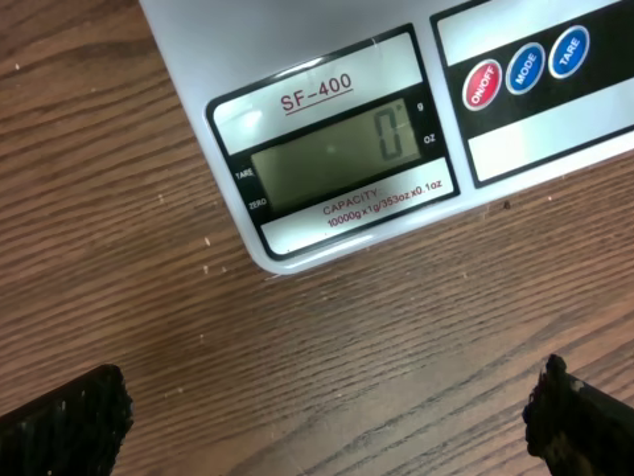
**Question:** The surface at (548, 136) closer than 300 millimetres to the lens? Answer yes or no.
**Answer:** yes

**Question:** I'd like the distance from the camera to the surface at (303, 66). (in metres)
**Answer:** 0.13 metres

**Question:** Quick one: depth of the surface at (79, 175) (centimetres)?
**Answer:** 16 centimetres

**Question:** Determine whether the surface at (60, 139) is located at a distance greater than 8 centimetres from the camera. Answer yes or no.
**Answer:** yes

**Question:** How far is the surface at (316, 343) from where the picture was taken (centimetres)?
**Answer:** 17 centimetres

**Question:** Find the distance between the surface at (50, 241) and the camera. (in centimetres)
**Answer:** 16 centimetres

